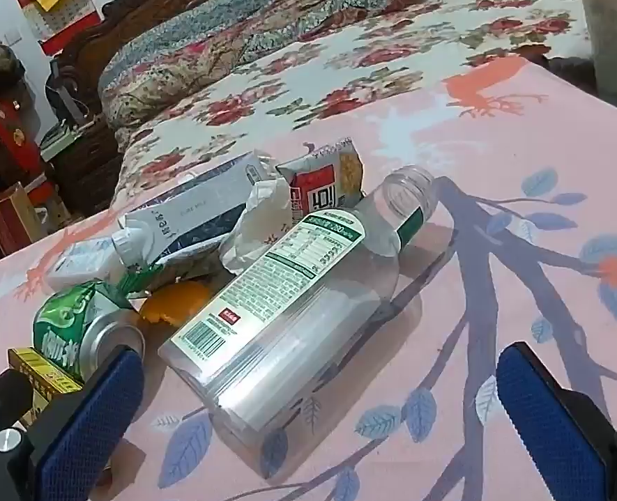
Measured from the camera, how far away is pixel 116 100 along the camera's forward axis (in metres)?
1.380

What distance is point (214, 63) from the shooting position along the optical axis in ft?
4.514

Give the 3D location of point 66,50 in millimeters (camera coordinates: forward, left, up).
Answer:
(1878, 1321, 1066)

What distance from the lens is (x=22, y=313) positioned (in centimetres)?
43.8

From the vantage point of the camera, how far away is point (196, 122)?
3.496 feet

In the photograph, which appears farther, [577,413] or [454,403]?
[454,403]

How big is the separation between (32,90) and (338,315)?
8.108 ft

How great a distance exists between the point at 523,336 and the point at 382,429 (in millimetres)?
92

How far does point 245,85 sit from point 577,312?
119.0cm

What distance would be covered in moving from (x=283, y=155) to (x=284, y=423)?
36.7cm

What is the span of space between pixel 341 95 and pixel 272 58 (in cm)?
65.0

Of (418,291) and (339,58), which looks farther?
(339,58)

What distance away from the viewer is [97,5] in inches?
73.02

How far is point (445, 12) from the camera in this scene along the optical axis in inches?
44.50

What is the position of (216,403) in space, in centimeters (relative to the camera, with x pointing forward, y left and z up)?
(19.6, 4.5, -7.4)

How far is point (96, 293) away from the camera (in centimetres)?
28.6

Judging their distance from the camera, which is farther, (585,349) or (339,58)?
(339,58)

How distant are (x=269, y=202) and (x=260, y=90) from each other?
89.7 cm

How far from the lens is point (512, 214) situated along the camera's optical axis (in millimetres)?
288

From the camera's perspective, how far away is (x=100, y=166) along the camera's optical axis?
1836mm

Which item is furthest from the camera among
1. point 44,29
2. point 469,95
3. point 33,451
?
point 44,29

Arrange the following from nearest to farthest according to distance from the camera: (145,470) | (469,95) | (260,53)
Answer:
1. (145,470)
2. (469,95)
3. (260,53)

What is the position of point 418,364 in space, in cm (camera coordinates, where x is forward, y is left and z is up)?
(22.5, -6.0, -6.3)
